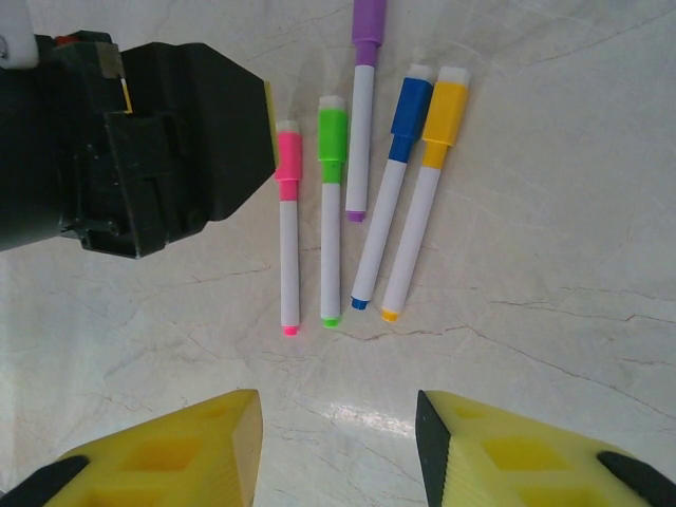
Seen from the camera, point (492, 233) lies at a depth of 0.18m.
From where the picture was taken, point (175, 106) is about 0.14m away.
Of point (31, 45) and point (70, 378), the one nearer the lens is point (31, 45).
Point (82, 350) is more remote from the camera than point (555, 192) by 0.18m.
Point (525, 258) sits 0.17m from the camera.
